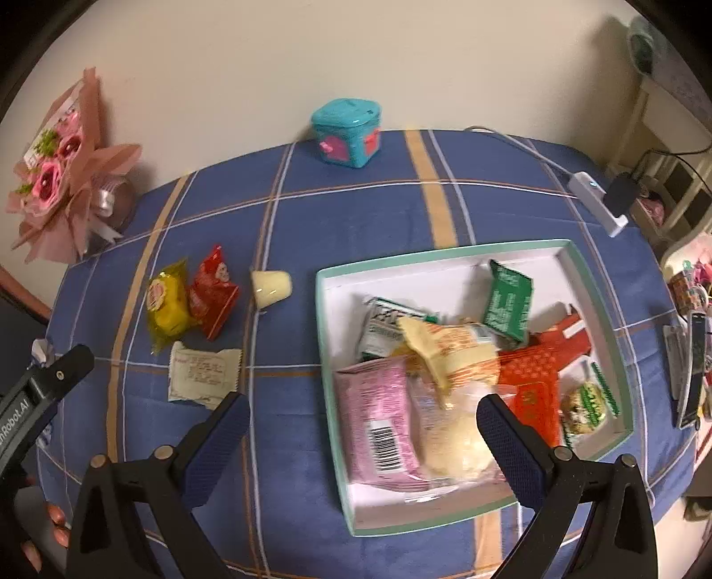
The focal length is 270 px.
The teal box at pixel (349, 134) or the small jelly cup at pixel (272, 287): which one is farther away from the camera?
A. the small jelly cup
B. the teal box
B
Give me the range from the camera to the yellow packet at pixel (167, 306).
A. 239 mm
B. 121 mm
A
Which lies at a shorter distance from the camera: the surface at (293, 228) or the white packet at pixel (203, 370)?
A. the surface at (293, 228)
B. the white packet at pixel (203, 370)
B
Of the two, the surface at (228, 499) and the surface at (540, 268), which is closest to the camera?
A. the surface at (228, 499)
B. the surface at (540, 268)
A
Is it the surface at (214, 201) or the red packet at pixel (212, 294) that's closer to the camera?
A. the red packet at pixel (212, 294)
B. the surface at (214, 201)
A
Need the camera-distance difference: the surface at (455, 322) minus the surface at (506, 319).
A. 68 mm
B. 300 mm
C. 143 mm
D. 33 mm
D
